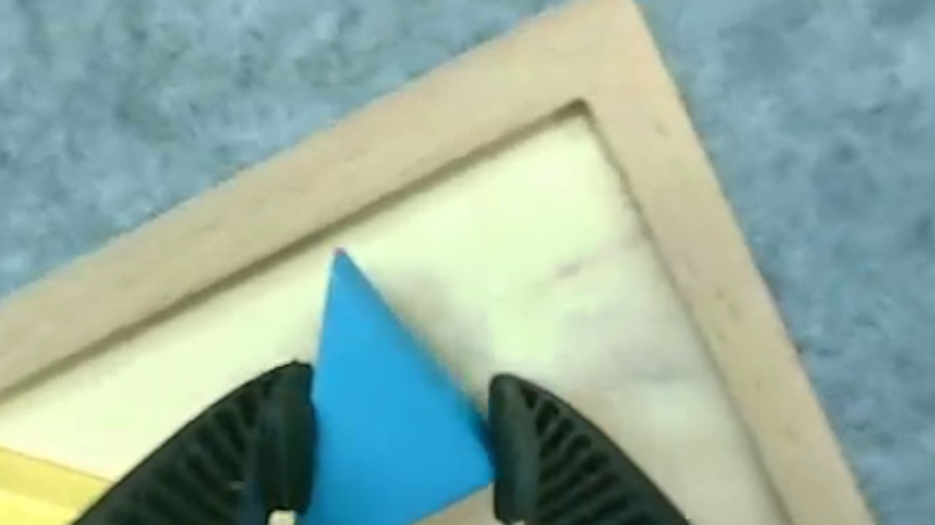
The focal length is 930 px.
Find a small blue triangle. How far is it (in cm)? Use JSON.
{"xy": [379, 418], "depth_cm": 11.1}
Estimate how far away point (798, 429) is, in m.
0.123
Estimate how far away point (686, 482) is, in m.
0.130
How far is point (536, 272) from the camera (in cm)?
12.2
